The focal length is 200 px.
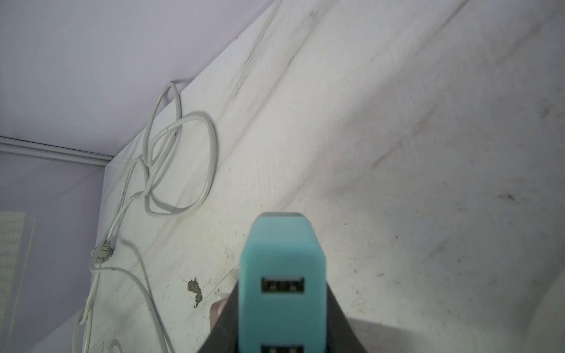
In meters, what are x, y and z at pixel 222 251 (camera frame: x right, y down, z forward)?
(-0.058, 0.079, 0.207)

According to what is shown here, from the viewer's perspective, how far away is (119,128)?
495mm

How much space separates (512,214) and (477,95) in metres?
0.056

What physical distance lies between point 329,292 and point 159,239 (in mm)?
307

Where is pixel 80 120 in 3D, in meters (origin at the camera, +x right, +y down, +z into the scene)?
(-0.449, -0.106, 0.449)

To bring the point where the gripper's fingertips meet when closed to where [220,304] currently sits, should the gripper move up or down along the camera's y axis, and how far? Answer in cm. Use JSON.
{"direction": "down", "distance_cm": 5.5}

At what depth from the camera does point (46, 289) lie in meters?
0.500

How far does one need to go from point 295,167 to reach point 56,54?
15.87 inches

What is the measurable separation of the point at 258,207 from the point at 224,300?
0.251ft

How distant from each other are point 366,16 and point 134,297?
0.466 metres

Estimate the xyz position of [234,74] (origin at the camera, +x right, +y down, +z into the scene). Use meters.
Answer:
(-0.054, -0.108, 0.239)

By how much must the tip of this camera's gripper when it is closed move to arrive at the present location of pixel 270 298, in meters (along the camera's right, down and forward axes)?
(-0.001, -0.017, -0.038)

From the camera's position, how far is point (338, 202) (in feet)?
0.454

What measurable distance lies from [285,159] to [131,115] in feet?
1.485

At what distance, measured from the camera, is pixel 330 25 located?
163 millimetres

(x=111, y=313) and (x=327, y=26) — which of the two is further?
(x=111, y=313)

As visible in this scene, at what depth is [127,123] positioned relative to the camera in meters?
0.478

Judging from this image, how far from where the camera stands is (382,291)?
0.376 feet

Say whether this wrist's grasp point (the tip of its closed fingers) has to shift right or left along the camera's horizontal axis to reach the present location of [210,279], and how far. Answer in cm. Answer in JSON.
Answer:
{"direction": "left", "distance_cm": 7.2}

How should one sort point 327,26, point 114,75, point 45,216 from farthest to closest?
point 45,216 > point 114,75 > point 327,26

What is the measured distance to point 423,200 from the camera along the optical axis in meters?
0.109

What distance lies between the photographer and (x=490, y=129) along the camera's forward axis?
9.7 cm

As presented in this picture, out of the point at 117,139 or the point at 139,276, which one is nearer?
the point at 139,276

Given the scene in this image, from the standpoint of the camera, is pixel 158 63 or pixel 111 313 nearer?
pixel 158 63

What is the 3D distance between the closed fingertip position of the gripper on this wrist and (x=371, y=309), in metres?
0.065

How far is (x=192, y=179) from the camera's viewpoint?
0.874ft

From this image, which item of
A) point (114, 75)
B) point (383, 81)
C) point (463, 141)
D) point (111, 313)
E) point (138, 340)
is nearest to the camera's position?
point (463, 141)
